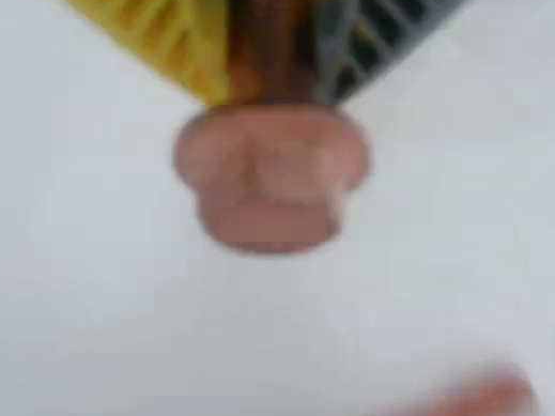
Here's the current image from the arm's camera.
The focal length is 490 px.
Input: If you stretched a string from the spot at pixel x=10, y=395 straight to the spot at pixel x=64, y=140, how long would it be, in centimetres? No need to be exact.
Output: 10 cm
Input: Estimate the camera's range to the spot at pixel x=10, y=395. Answer in centimetres. No need to be exact.
Output: 20 cm
Input: Along the viewing direction, how far away is the spot at pixel x=149, y=380, in centimetres? No need to be exact.
Output: 20 cm
Input: Report the depth value at the spot at pixel x=464, y=249. Answer in centimetres. No need to be exact.
Output: 20 cm
Input: The spot at pixel x=64, y=140: more than 10 cm from the lens or not? (yes/no)
Output: Yes
Input: How far into the scene is the spot at pixel x=86, y=168, counting from the camera, in centimetres? No need to be exact.
Output: 18 cm
